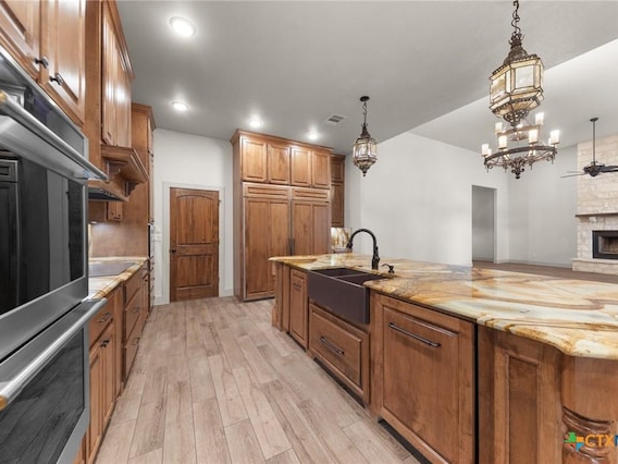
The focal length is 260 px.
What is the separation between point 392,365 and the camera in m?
1.42

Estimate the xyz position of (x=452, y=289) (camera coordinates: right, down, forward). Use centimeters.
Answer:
(77, 31, 137)

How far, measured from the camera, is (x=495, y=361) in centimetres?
95

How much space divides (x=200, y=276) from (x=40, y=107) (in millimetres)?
4109

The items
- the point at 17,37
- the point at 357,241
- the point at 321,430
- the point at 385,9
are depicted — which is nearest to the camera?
the point at 17,37

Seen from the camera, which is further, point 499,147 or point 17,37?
point 499,147

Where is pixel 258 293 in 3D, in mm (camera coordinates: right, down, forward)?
(-871, 1061, 4419)

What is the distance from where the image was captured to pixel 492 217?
8984mm

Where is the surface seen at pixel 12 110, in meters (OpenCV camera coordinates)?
(-0.55, -0.23, 0.48)

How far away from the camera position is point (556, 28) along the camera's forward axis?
2.15 meters

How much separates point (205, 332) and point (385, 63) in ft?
11.8

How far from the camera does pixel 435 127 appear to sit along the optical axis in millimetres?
5751

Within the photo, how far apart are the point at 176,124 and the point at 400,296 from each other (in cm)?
433

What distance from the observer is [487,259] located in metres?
9.22

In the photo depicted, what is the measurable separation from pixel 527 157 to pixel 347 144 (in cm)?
286

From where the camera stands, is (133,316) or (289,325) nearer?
(133,316)

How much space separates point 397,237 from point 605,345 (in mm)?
5370

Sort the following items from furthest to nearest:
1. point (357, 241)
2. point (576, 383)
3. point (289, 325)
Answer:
point (357, 241) → point (289, 325) → point (576, 383)

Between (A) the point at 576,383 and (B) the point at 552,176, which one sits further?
(B) the point at 552,176

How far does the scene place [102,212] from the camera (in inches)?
105

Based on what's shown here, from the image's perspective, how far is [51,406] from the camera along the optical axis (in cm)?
79

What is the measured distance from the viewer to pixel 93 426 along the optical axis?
1.23 m

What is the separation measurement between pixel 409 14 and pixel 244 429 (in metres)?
3.18
